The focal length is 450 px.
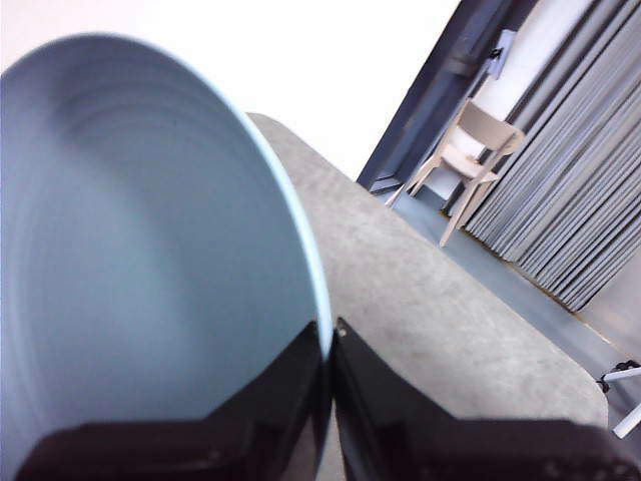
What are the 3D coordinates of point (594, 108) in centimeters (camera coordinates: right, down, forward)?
(153.6, -76.4, 263.8)

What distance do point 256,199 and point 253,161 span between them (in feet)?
0.041

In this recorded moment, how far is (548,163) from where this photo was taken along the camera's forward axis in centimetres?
285.2

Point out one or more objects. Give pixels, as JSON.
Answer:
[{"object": "chair", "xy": [471, 150]}]

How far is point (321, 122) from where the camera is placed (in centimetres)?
112.9

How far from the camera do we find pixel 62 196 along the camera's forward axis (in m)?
0.183

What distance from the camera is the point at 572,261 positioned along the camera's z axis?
9.603 ft

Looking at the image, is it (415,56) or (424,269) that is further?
(415,56)

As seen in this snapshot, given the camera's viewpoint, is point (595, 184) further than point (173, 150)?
Yes

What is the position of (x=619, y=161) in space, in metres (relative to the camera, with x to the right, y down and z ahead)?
(1.687, -0.459, 2.647)

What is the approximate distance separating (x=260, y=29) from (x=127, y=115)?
688 mm

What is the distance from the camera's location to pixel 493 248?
3172 millimetres

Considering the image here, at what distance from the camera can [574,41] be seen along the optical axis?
101.64 inches

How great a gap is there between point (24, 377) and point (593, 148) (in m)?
3.085

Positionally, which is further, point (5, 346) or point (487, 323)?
point (487, 323)

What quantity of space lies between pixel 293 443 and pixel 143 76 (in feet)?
0.426

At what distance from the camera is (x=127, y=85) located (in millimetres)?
160

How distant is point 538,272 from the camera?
10.032 ft
